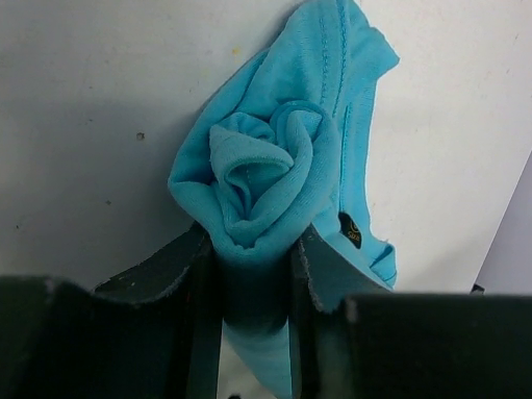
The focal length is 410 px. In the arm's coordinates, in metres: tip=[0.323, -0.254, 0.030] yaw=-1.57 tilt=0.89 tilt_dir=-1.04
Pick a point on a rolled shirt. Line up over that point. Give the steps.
Rolled shirt: pixel (278, 149)
Going straight down, the gripper lands at: (224, 191)
Error right in the picture: about -0.002 m
Error up in the picture: about 0.029 m
Picture right, in the arm's axes = (cos(yaw), sin(yaw)) = (cos(-1.57), sin(-1.57)) = (0.001, -1.000)
Picture up, in the arm's axes = (-sin(yaw), cos(yaw)) = (1.000, 0.001)
Move = error right * picture right + error up * picture up = -0.002 * (0.001, -1.000) + 0.029 * (1.000, 0.001) = (0.029, 0.002) m
Target = tip + move = (0.323, -0.254) + (0.029, 0.002) = (0.352, -0.252) m
Distance to move = sqrt(0.029^2 + 0.002^2) = 0.029 m
Lined up to begin with (within 0.02 m)? 0.029 >= 0.02, so no
